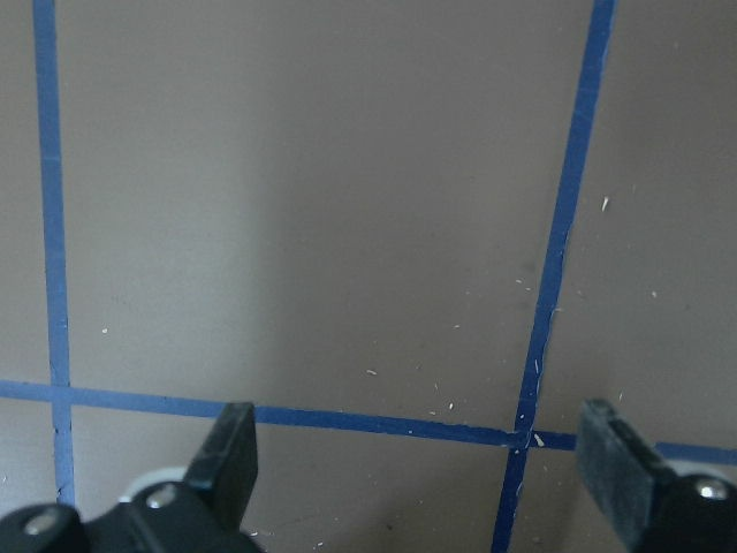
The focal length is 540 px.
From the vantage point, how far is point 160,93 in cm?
24.2

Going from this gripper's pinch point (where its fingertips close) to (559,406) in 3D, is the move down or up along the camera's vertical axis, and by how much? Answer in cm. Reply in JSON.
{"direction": "down", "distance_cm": 2.8}

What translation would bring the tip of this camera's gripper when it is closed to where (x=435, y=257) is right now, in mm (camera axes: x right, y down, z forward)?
(16, -47, 99)

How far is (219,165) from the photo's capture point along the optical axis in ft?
0.819

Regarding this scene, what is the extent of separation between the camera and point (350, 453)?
11.17 inches

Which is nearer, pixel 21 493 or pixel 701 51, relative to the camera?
pixel 701 51

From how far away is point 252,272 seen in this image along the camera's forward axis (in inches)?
10.28

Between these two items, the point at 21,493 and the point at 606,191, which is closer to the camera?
the point at 606,191

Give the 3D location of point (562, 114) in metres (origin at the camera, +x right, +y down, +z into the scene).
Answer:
(0.083, -0.072, 0.243)

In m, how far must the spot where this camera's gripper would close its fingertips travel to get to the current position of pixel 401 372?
0.114

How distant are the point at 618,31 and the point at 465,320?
0.480ft

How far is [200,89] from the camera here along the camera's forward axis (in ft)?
0.793

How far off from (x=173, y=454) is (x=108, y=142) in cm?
16.2

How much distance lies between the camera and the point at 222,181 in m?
0.251

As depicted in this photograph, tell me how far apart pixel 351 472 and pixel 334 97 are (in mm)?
191

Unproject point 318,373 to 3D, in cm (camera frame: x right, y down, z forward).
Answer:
(-3.0, 5.0, 27.3)

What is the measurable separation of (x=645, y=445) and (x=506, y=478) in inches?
7.31

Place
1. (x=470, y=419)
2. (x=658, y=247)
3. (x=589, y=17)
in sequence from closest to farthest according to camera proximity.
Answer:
(x=589, y=17), (x=658, y=247), (x=470, y=419)

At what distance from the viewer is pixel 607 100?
0.790 feet

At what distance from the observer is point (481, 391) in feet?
0.901

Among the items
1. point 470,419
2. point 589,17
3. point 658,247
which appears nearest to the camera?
point 589,17

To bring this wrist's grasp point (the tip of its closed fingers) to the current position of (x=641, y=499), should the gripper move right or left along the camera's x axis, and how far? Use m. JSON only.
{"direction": "right", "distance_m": 0.040}

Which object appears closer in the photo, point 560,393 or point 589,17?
point 589,17

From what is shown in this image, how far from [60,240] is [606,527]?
320 millimetres

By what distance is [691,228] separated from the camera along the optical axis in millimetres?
254

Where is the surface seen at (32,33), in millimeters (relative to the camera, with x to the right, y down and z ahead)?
(-153, -107, 237)
